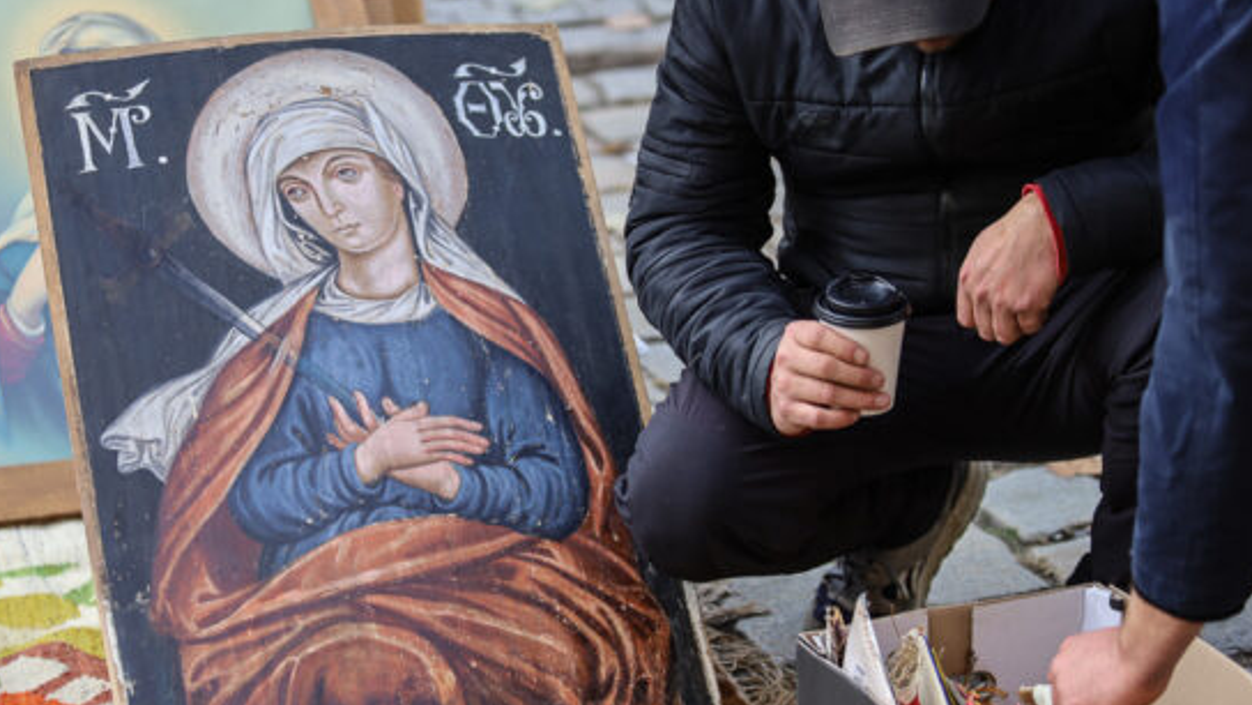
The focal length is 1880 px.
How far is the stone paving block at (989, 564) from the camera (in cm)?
291.0
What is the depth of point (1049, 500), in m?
3.120
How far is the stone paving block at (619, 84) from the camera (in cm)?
478.1
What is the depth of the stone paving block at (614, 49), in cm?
494.3
